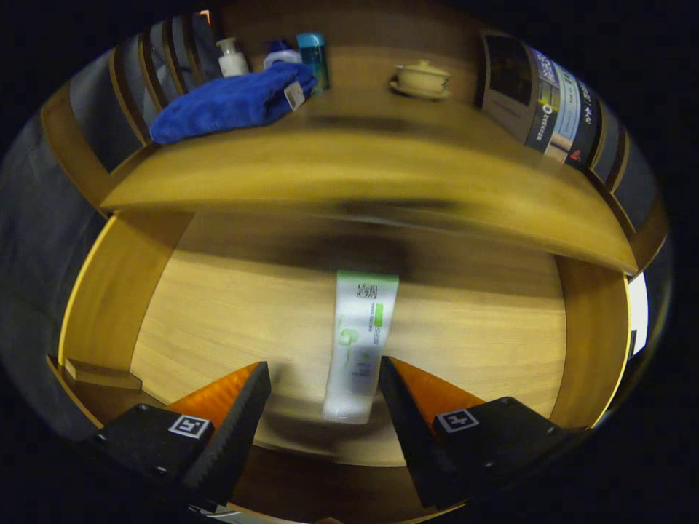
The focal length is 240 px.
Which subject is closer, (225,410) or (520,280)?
(225,410)

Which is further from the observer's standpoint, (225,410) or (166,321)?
(166,321)

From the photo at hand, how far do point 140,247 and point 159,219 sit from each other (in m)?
0.05

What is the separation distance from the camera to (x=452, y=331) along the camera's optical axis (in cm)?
20.2

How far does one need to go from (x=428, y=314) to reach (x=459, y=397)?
0.402ft

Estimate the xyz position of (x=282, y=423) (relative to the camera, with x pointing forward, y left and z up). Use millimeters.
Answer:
(162, 56, -167)

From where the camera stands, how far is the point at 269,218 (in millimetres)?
274

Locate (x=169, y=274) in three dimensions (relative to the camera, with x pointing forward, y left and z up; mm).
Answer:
(238, 225, -15)

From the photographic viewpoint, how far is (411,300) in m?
0.21

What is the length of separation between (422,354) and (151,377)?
30.3 centimetres

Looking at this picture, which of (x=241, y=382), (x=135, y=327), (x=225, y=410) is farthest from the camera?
(x=135, y=327)

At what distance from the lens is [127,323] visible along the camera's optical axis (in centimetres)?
18.1

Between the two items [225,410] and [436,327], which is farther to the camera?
[436,327]

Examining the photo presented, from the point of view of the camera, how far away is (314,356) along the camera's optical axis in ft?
0.65

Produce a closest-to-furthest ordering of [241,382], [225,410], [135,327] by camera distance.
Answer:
[225,410]
[241,382]
[135,327]

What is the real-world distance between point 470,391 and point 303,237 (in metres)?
0.26

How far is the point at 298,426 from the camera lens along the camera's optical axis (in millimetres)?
161

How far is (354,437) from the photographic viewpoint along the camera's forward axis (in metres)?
0.16

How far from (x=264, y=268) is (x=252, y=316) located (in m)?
0.06

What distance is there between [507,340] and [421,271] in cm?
13.1

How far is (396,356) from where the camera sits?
19.1cm

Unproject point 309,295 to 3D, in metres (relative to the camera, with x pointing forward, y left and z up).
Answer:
(0.225, 0.039, -0.037)

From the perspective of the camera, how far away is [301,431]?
0.16 metres
